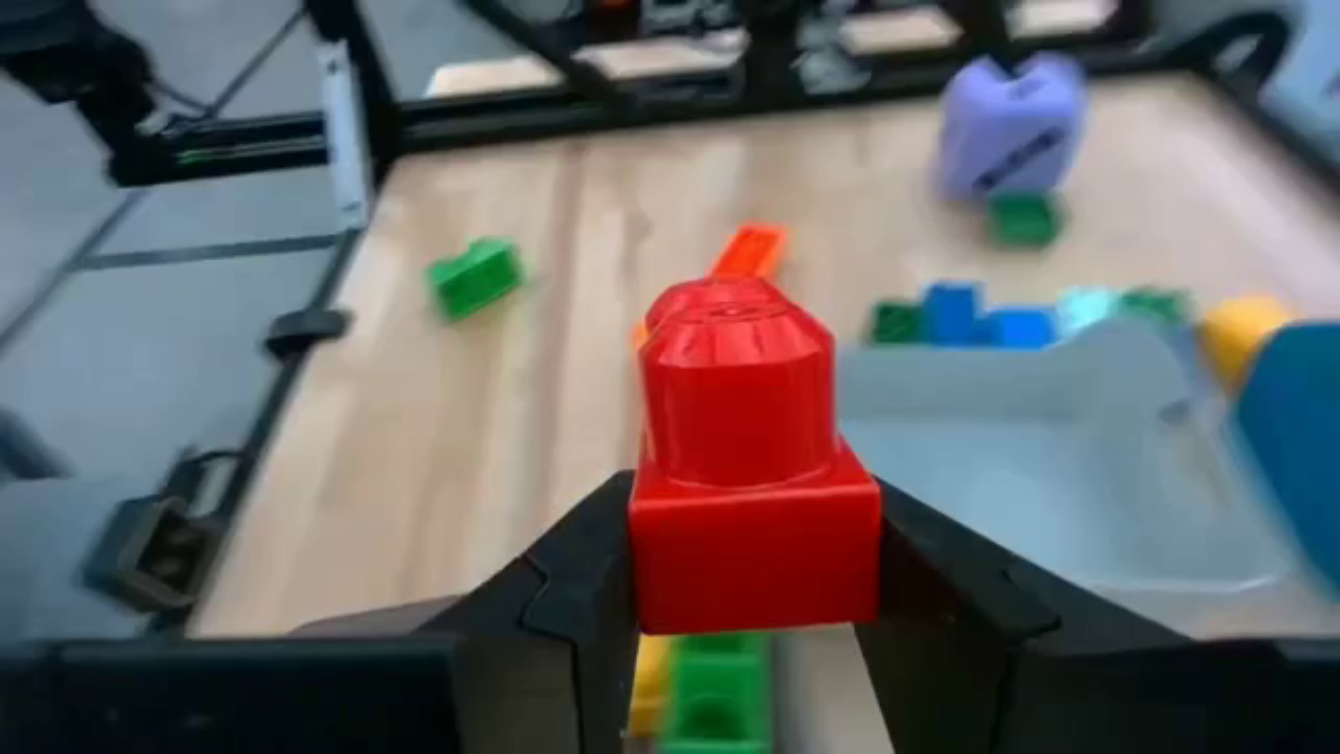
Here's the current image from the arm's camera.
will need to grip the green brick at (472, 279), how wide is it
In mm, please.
36 millimeters
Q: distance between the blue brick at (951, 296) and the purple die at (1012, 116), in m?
0.147 meters
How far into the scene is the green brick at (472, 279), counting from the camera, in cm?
47.4 centimeters
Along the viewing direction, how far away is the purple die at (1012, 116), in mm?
452 millimeters
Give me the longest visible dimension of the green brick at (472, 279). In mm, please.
63 millimeters
